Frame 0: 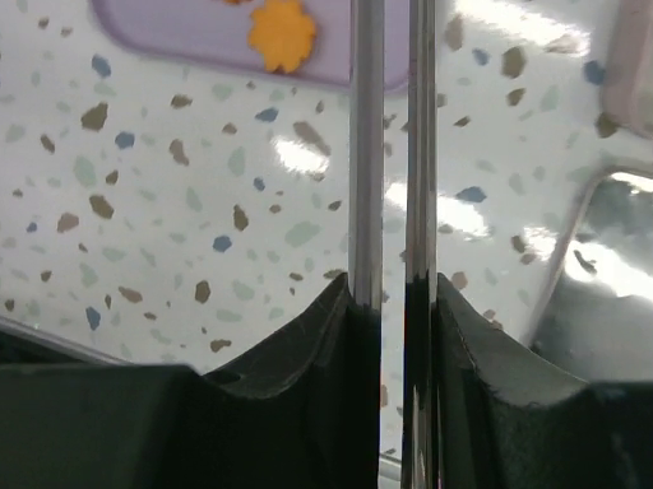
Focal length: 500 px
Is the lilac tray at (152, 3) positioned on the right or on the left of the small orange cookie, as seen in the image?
left
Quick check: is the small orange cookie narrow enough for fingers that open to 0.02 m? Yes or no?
No
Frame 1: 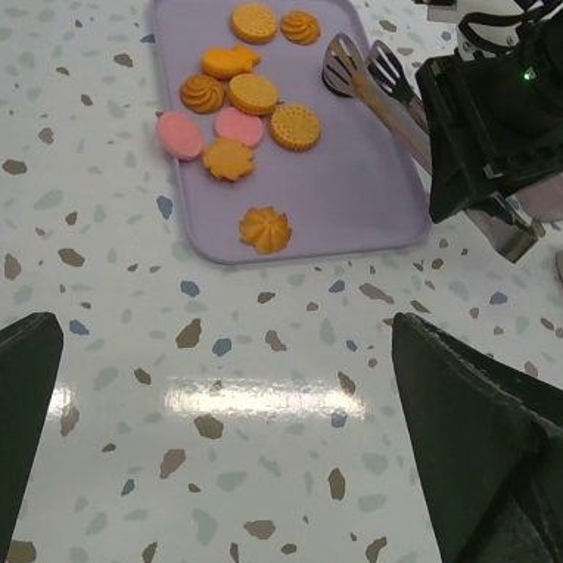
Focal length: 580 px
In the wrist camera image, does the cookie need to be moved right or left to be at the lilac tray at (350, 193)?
right
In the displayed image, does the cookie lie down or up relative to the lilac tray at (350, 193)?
up
